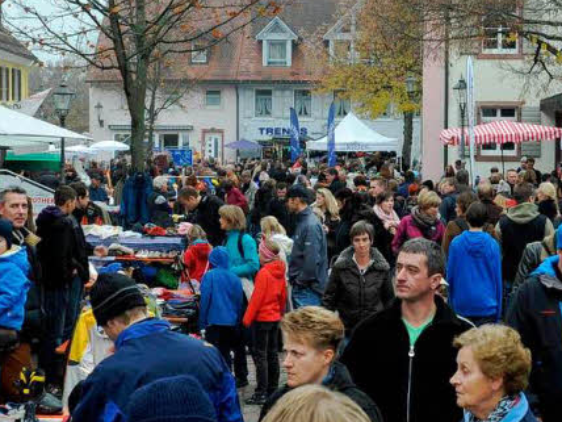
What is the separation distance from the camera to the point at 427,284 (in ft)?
17.7

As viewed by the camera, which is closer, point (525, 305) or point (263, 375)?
point (525, 305)

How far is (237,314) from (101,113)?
195ft

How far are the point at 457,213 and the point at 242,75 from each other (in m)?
56.0

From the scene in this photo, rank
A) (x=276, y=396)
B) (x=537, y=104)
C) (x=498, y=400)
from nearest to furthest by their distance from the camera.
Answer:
(x=498, y=400), (x=276, y=396), (x=537, y=104)

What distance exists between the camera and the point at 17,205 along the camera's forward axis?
9.66m

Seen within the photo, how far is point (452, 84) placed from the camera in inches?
1661

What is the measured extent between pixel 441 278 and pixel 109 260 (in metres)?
7.44

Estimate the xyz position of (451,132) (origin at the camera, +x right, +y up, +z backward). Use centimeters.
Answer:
(494, 229, -3261)

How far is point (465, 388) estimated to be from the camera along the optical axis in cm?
401

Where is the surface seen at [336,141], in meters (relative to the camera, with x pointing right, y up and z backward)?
(1.80, 2.24, -36.40)

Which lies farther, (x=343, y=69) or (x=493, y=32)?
(x=343, y=69)

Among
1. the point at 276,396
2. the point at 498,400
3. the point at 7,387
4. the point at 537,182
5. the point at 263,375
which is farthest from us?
the point at 537,182

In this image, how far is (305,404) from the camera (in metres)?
2.36

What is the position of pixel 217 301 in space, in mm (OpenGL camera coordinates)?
(-573, -827, -10589)

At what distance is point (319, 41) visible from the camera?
67412mm

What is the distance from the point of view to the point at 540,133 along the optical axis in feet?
101

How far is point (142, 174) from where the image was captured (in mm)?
21367

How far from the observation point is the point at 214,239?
50.5 feet

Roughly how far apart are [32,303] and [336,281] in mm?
2834

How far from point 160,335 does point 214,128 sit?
64.1 metres

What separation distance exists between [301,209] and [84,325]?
4.30m
